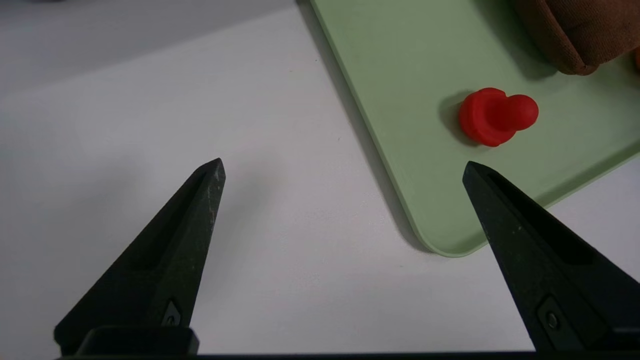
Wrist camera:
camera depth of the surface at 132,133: 21.2 centimeters
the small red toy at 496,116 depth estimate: 23.9 centimeters
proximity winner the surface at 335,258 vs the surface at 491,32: The surface at 335,258
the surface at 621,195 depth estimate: 29.1 centimeters
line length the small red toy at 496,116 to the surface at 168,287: 24.6 centimeters
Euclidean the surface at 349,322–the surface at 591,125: 28.0 centimeters
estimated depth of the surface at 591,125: 29.1 centimeters
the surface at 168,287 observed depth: 7.5 centimeters
